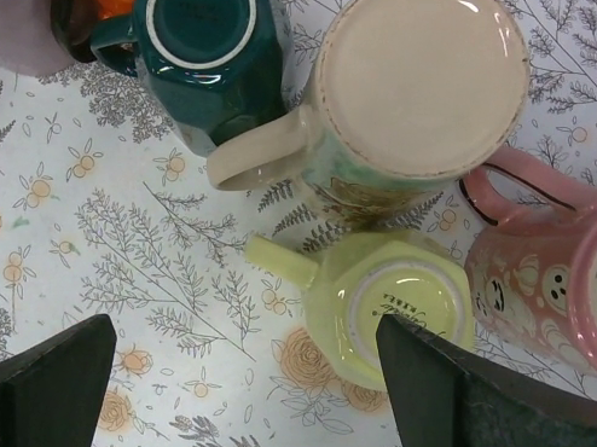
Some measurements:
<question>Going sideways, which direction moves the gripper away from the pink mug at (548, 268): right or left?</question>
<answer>Left</answer>
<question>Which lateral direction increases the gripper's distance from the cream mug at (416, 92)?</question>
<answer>Left</answer>
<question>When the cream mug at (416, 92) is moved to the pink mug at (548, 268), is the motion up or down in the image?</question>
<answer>Down</answer>
